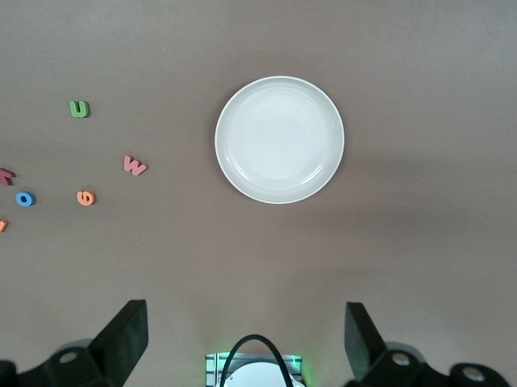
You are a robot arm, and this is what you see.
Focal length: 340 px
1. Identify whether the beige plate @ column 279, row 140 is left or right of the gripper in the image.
Right
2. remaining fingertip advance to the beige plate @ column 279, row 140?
Around 15.2 inches
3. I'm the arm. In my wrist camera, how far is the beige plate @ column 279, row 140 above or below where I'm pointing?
Up 3.5 inches
